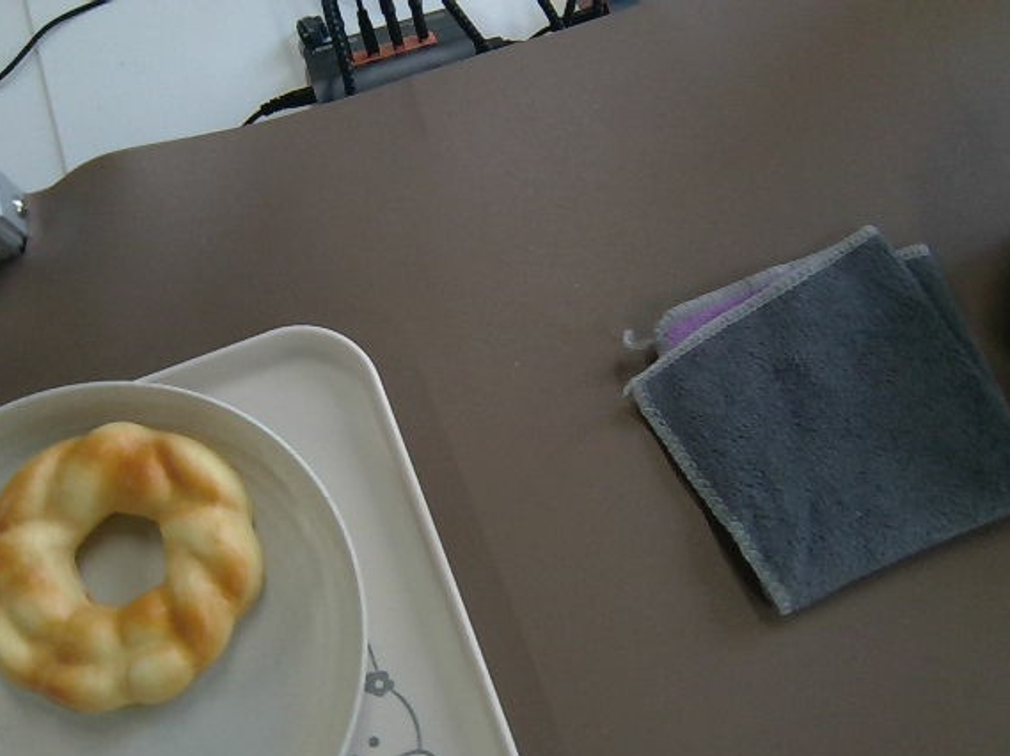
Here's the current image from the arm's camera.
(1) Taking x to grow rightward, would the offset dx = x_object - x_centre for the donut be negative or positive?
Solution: Negative
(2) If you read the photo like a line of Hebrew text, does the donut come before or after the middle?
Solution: After
